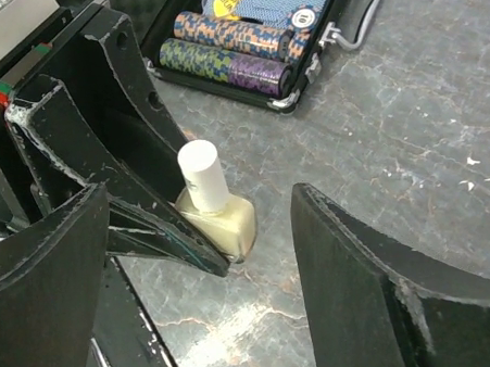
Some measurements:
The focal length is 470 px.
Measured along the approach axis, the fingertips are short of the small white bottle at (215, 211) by 2.3 centimetres.
